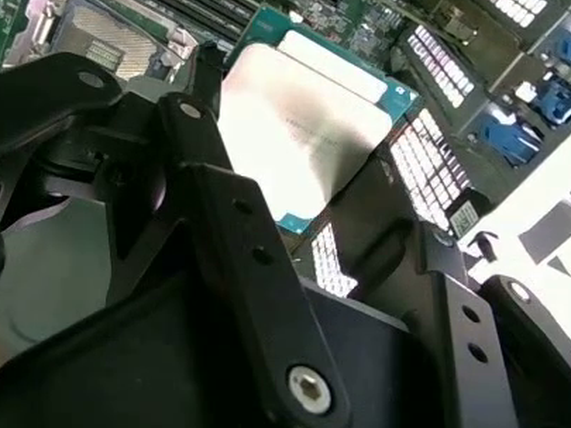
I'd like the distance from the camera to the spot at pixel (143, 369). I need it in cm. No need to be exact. 7 cm
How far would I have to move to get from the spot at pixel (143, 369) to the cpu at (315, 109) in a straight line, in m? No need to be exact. 0.09 m
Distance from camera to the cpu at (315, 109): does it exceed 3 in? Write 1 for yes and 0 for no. 1
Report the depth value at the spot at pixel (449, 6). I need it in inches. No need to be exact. 10 in
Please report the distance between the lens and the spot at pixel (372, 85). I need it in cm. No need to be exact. 15 cm
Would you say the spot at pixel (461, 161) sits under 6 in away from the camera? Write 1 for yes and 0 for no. 0
